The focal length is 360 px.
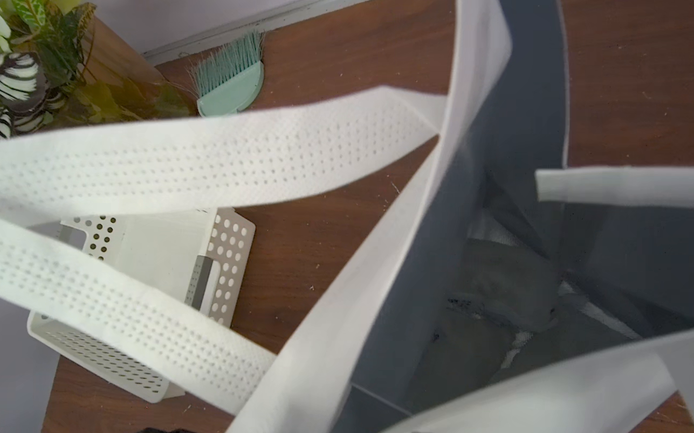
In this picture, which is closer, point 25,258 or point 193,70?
point 25,258

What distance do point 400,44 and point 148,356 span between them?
45.4cm

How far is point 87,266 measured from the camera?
0.304 ft

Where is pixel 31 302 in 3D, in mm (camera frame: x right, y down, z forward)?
(-85, 22, 91)

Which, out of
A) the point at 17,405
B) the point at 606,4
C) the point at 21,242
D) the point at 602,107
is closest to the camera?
the point at 21,242

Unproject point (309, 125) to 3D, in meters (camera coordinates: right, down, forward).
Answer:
(-0.010, -0.023, 0.103)

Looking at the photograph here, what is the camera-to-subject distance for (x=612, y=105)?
0.35 m

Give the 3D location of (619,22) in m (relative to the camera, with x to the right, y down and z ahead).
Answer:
(0.250, -0.166, 0.371)

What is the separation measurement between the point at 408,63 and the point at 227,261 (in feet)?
1.01

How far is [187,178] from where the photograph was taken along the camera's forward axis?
3.95 inches

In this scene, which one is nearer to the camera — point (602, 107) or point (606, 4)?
point (602, 107)

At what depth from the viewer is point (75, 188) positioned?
96 mm

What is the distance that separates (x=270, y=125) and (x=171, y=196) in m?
0.03

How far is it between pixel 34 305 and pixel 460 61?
0.13m

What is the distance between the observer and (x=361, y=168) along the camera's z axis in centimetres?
10.9

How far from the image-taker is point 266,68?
55.6 centimetres

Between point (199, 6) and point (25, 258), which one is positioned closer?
point (25, 258)

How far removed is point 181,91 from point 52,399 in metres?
0.51

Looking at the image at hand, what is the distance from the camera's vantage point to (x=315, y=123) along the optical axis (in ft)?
0.34

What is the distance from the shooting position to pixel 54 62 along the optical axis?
0.37 m

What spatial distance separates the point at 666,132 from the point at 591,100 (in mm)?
62

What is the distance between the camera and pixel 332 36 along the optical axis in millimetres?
522

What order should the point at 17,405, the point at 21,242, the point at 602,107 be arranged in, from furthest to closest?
the point at 17,405, the point at 602,107, the point at 21,242
